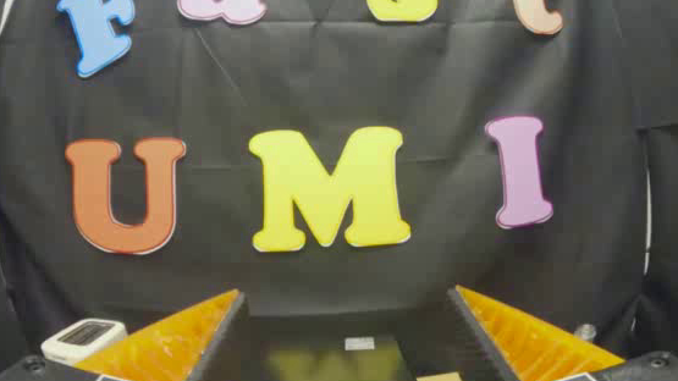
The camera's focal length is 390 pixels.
Range to the surface at (142,281)? Tell me briefly. The z-distance from the camera to the surface at (142,281) is 78.7 cm.
Give me the depth of the surface at (282,330). Tell me briefly. The camera is separated from the surface at (282,330) by 69.5 cm.
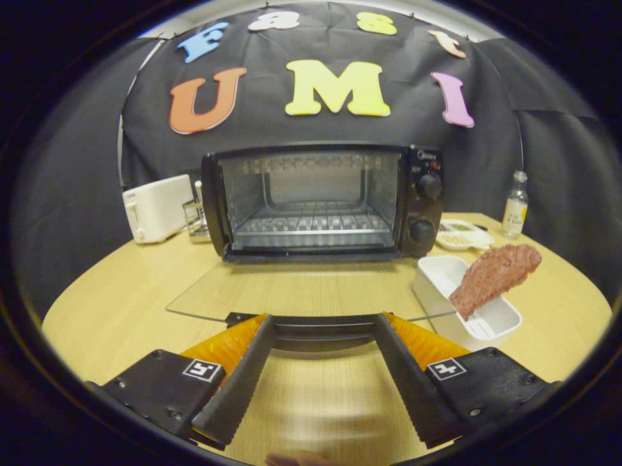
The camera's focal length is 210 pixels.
Range to the surface at (383,244)? Tell me briefly. The z-distance from the camera to the surface at (383,244) is 28.3 cm.
Give me the depth of the white tray at pixel (444,275). Tell me briefly. The camera is separated from the white tray at pixel (444,275) by 21.8 cm.
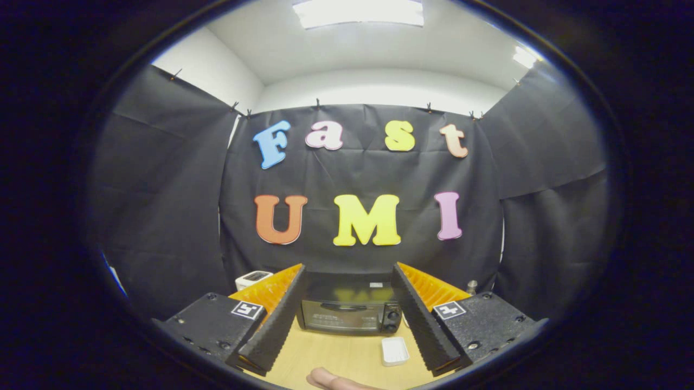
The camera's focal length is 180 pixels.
Range to the oven at pixel (349,310)? Tell me briefly. The z-distance from the camera to the oven at pixel (349,310) is 40.8 cm.
Give me the depth of the surface at (442,188). Tell me briefly. The camera is separated from the surface at (442,188) by 87.7 cm.
